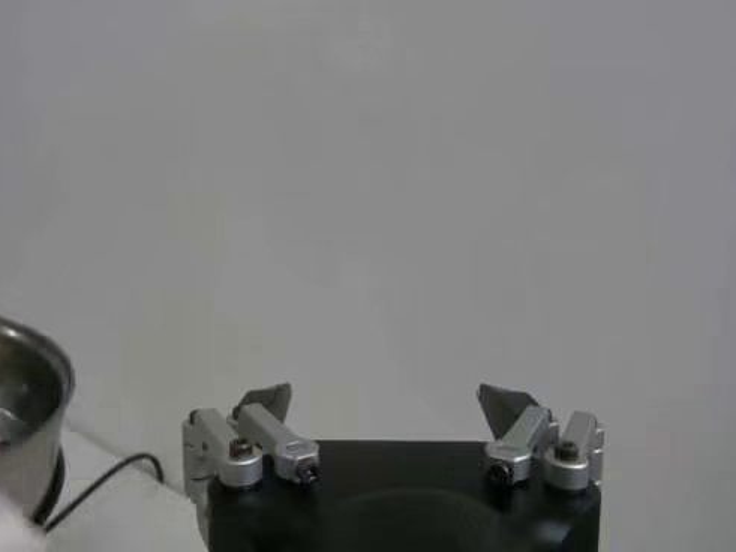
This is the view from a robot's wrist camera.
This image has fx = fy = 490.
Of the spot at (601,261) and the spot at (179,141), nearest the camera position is the spot at (601,261).
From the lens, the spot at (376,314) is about 468 millimeters away.
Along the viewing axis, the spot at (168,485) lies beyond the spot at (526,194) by 180 millimeters.
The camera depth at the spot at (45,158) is 634 millimeters.
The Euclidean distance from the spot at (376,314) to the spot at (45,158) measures 499 millimeters.
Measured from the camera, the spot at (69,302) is 636 millimeters away.
